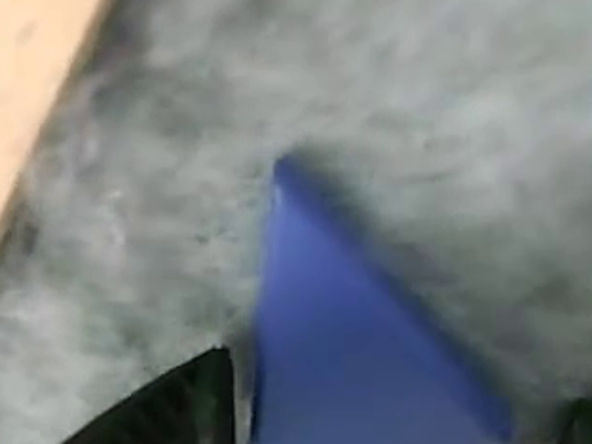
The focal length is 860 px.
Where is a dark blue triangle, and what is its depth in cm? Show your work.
Pixel: (350, 376)
Edge pixels: (255, 365), (495, 387)
Span in the image = √((495 - 255)² + (387 - 365)²) = 241 px
Real span ≈ 3.4 cm
Depth = focal length × real span / span in the image = 860 × 3.4 / 241 = 12.1 cm
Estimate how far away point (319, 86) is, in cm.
10.1
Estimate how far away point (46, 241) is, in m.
0.118
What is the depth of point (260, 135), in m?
0.106
